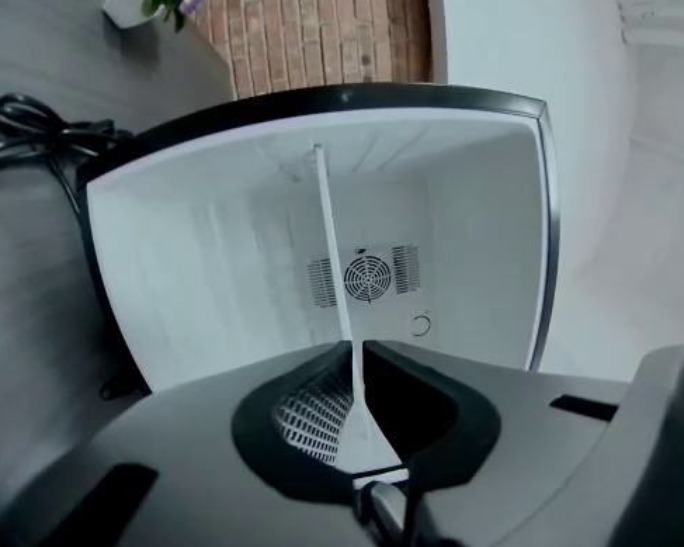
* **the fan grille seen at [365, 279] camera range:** 36 cm
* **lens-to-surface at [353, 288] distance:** 36 cm
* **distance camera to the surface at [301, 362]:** 9 cm
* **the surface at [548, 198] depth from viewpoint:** 13 cm
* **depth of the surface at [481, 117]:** 11 cm
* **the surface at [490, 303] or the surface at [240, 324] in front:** the surface at [490, 303]
